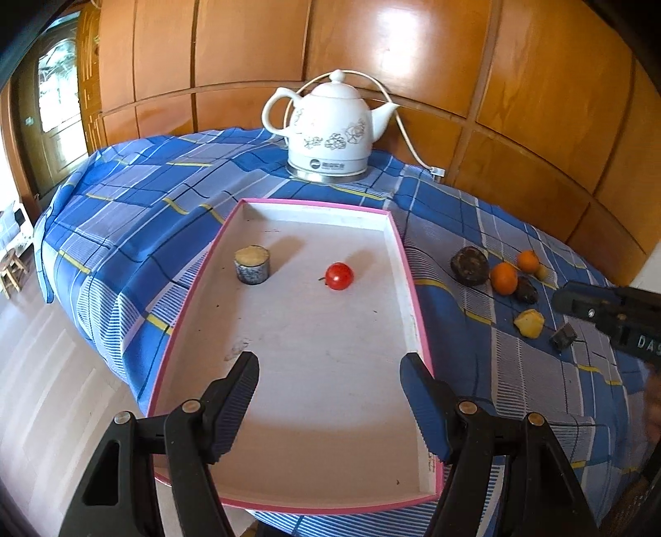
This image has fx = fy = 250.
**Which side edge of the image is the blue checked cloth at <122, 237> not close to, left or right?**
right

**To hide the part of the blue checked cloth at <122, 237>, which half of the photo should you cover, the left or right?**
left

